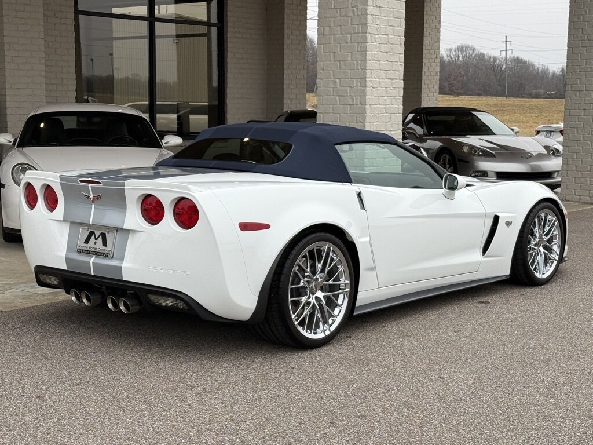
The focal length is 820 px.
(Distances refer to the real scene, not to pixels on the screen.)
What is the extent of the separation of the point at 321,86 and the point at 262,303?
15.7 ft

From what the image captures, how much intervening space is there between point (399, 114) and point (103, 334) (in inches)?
190

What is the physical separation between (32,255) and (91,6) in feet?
36.0

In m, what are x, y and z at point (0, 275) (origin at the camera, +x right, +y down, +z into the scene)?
(-2.44, 0.44, 6.73)

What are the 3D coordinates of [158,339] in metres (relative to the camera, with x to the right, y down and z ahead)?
(-0.82, 0.70, 4.90)

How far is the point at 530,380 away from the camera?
4156 millimetres

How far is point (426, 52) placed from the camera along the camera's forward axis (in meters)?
19.3

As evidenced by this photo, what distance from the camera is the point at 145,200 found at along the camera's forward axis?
4375mm

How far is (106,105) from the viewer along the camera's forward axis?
9.55 meters

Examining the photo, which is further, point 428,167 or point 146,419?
point 428,167

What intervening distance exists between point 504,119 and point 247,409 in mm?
58208

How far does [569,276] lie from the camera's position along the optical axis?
22.4 ft

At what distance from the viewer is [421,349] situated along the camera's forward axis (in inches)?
186

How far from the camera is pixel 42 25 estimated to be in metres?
13.1

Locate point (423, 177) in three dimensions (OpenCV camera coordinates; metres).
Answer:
(0.87, -0.31, 5.61)

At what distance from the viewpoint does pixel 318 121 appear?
8578 mm

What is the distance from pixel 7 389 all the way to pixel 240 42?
13557mm

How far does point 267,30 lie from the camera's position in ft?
56.2

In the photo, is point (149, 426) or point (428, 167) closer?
point (149, 426)

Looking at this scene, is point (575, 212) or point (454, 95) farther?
point (454, 95)

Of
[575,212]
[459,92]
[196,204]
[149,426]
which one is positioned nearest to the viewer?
[149,426]

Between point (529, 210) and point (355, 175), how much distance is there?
1.81 meters

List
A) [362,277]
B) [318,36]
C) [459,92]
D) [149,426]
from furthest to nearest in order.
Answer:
[459,92] > [318,36] > [362,277] > [149,426]
